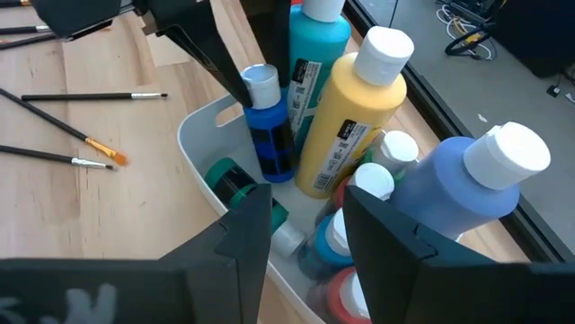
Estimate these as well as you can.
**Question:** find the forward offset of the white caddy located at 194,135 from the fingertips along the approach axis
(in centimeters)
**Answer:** ~12.9 cm

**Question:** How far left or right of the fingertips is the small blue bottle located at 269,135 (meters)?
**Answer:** left by 0.023 m

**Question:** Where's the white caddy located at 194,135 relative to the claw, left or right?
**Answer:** left

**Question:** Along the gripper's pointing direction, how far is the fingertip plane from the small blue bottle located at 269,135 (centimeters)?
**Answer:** ~12.1 cm

